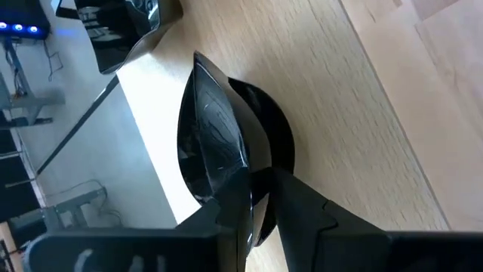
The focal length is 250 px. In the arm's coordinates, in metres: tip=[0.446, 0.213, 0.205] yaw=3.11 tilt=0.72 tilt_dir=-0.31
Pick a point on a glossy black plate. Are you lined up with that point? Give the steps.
Glossy black plate: at (215, 140)
Where the gripper would land if lowered vertically: (303, 163)
Gap right in the picture: about -0.023 m
Gap up in the picture: about 0.017 m
Picture right, in the arm's axes = (cos(yaw), sin(yaw)) = (cos(3.11), sin(3.11)) = (-1.000, 0.032)
Picture up, in the arm's axes = (-sin(yaw), cos(yaw)) = (-0.032, -1.000)
Move = gap right * picture right + gap up * picture up = -0.023 * (-1.000, 0.032) + 0.017 * (-0.032, -1.000) = (0.022, -0.018) m
New position = tip + move = (0.446, 0.213) + (0.022, -0.018) = (0.468, 0.195) m
Length of the move = sqrt(0.022^2 + (-0.018)^2) = 0.028 m
Lined up (within 0.02 m)? 0.028 >= 0.02, so no
